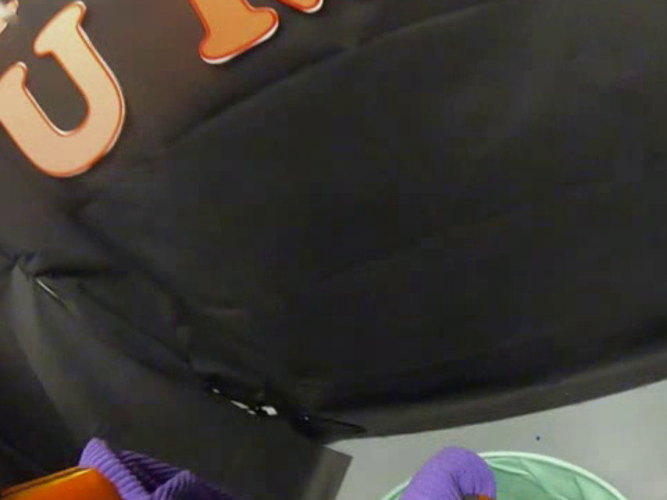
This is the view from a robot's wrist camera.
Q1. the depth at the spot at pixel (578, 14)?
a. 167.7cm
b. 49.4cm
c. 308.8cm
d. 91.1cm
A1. b.

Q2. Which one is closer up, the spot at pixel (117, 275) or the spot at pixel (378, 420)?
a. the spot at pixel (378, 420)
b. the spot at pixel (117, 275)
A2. b.

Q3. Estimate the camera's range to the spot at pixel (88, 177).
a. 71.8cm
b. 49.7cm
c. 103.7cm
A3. a.

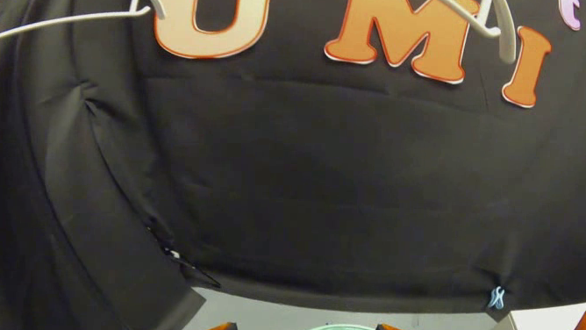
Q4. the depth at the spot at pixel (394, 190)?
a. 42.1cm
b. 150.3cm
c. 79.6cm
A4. c.

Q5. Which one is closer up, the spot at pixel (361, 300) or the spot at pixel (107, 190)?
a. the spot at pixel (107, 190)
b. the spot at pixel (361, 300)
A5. a.

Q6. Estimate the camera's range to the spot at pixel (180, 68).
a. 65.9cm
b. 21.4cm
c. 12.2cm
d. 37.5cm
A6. a.

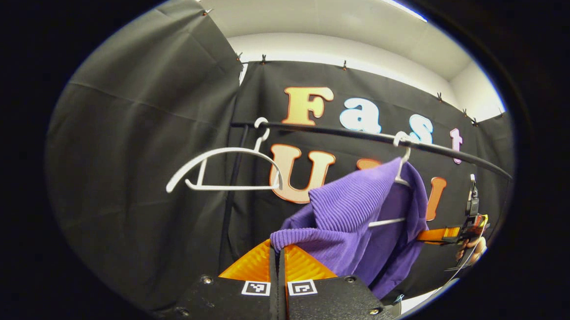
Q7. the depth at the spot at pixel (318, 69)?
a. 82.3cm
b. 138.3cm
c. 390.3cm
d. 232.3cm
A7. a.

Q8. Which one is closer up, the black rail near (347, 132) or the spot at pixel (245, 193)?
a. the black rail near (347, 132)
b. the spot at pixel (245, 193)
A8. a.

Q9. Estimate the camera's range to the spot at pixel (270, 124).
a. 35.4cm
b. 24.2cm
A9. a.

